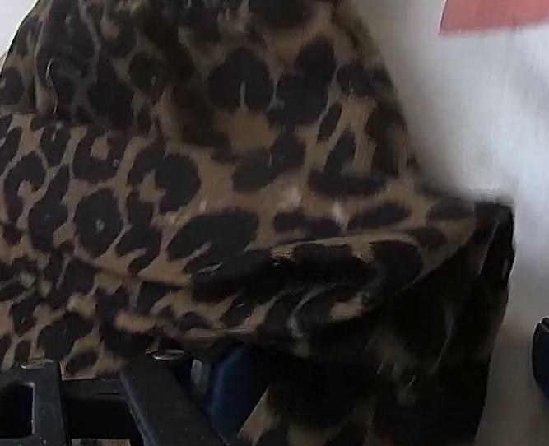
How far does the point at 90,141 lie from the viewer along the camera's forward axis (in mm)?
165

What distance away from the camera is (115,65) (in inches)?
8.09

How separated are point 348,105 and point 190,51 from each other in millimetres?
66

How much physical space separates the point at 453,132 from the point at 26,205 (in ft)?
0.443

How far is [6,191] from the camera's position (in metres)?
0.184

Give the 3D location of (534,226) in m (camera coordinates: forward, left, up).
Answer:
(0.161, -0.073, -0.002)

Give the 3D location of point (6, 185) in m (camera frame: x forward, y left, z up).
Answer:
(0.184, 0.088, 0.010)

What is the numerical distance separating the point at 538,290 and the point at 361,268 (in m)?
0.070

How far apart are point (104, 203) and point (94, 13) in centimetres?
10.0

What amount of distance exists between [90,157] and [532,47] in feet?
0.466

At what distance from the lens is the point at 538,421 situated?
14.1 centimetres

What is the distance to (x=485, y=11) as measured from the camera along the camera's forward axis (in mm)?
196

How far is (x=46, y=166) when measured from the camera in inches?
6.85

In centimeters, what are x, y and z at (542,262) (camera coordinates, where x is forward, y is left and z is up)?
(15.6, -7.3, -1.2)

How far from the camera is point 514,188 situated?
168 mm

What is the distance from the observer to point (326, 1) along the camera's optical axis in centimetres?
18.8

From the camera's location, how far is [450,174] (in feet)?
0.590

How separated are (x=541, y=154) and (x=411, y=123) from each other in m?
0.045
